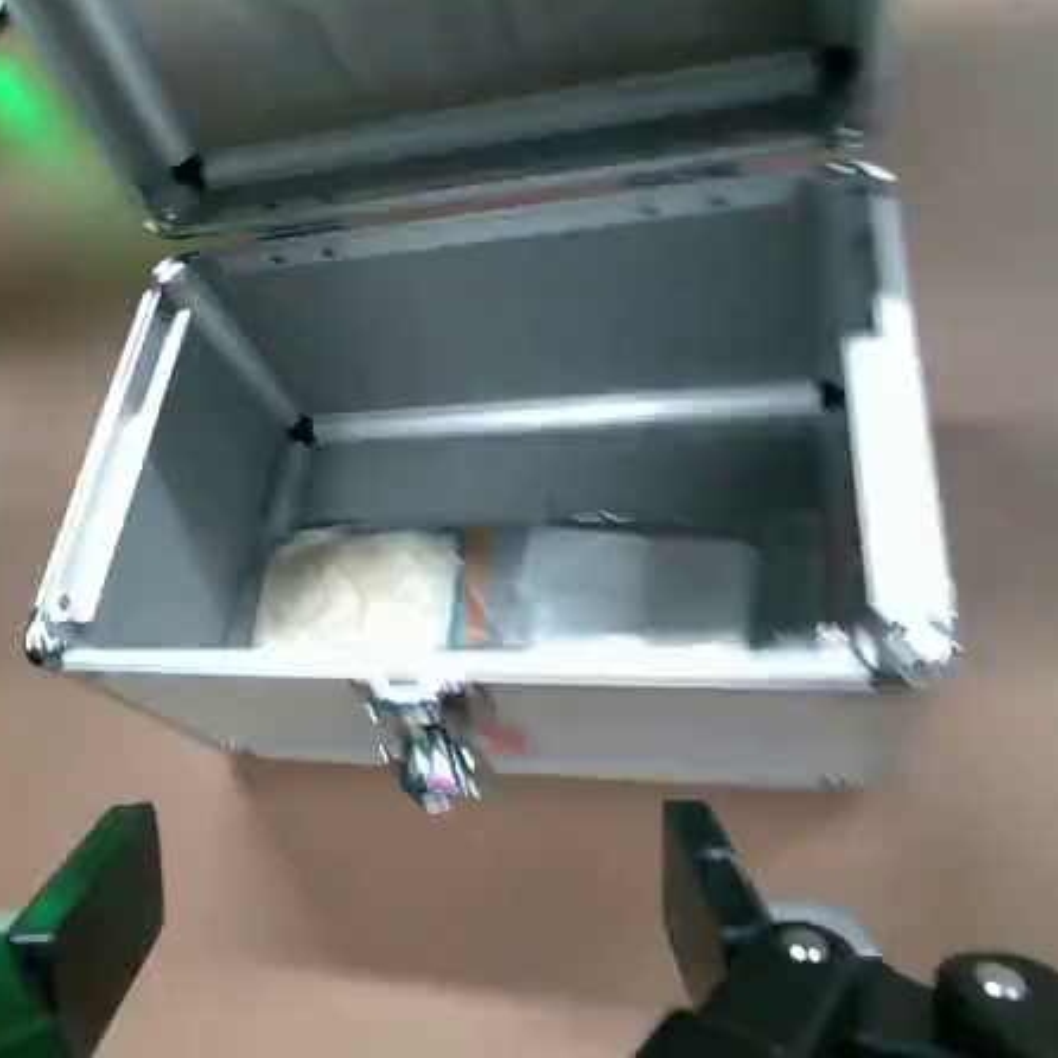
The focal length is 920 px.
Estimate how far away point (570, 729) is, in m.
0.257
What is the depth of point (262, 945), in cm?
32.7
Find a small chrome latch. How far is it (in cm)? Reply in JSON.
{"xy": [425, 719], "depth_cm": 23.3}
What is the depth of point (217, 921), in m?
0.336
